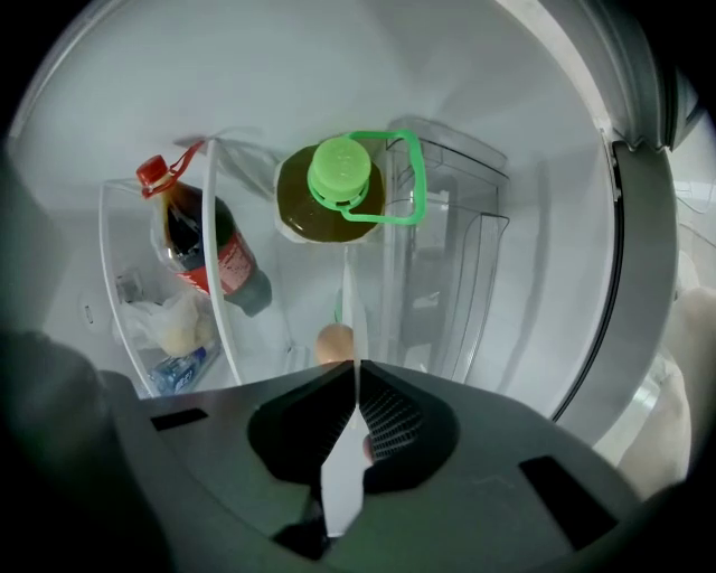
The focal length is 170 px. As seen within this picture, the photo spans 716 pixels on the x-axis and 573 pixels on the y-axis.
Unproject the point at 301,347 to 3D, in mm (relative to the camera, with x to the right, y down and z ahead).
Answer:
(-168, 191, 463)

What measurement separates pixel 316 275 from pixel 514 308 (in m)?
0.41

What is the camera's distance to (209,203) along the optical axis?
119mm

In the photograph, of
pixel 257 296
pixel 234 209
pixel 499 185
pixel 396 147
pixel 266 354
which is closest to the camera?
pixel 396 147

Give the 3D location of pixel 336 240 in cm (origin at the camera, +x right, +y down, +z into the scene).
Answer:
(-1.9, -3.6, 14.2)

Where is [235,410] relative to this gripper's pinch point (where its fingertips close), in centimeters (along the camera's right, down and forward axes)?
(-3.7, -0.7, -6.3)

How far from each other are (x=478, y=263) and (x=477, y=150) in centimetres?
12.2

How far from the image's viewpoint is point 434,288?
7.13 inches

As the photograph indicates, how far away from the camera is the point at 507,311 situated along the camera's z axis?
0.17 meters

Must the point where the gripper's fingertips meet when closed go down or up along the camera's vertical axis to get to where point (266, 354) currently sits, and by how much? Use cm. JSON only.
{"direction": "down", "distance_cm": 15.2}

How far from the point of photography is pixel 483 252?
0.535 feet

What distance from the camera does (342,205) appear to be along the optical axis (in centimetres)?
10.3

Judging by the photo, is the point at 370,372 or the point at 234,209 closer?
the point at 370,372

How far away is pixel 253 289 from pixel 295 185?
0.22m

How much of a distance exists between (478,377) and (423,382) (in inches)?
8.24

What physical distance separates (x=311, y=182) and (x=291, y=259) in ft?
1.15

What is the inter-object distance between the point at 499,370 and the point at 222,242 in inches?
14.84

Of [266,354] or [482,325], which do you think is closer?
[482,325]

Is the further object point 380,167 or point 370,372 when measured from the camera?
point 380,167

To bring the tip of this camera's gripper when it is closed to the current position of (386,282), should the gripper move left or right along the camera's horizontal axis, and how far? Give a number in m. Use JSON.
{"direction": "right", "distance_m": 0.034}

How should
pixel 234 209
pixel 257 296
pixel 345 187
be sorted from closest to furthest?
pixel 345 187
pixel 257 296
pixel 234 209

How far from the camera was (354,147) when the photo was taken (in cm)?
7.3

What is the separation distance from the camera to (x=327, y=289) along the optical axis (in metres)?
0.45

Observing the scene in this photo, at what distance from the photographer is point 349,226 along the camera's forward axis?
0.436 feet

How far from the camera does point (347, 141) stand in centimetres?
7.2

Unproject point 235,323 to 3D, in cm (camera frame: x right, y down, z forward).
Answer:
(-35.0, 11.9, 41.1)

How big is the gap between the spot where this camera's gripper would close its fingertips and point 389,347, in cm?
9.5
